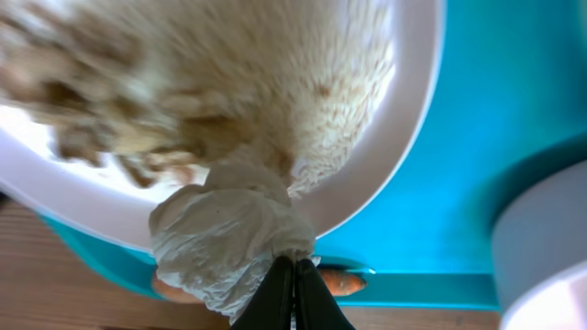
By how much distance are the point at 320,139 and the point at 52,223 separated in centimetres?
15.3

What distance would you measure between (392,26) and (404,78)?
16 mm

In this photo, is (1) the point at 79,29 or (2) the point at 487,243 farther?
(2) the point at 487,243

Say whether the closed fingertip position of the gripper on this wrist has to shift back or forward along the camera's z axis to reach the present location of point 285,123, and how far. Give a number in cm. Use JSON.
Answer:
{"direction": "forward", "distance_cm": 1.9}

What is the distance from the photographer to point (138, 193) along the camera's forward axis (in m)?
0.152

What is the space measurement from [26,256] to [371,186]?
10.42 inches

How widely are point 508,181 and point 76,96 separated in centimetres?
17.9

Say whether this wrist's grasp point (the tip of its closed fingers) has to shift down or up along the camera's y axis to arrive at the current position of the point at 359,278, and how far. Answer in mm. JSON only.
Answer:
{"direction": "down", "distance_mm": 35}

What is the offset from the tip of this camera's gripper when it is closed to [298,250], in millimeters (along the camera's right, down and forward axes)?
(2, -6, 3)

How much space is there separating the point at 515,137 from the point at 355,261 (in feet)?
0.350

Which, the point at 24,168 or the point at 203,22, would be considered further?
the point at 24,168

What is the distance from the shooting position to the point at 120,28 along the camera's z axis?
0.294ft

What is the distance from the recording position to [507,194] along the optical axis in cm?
13.7

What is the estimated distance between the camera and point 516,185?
13.3cm

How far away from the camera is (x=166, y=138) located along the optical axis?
0.382 feet

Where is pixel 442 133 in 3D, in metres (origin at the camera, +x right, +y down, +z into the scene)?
(0.060, -0.013, 0.121)

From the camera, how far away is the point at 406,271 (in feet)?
0.598

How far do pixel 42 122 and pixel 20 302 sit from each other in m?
0.277

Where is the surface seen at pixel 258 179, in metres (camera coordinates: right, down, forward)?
(-0.014, 0.005, 0.111)

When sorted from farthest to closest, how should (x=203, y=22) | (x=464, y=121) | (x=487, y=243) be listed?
(x=487, y=243) > (x=464, y=121) > (x=203, y=22)

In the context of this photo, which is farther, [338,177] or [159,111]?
[338,177]

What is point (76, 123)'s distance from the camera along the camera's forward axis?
0.111m

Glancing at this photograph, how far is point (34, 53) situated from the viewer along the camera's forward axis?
3.68 inches

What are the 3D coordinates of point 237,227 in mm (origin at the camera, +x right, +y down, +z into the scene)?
(-19, 20, 98)

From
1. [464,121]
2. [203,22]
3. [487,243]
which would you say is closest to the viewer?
[203,22]

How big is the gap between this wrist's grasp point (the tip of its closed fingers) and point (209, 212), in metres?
0.033

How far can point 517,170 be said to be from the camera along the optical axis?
128 millimetres
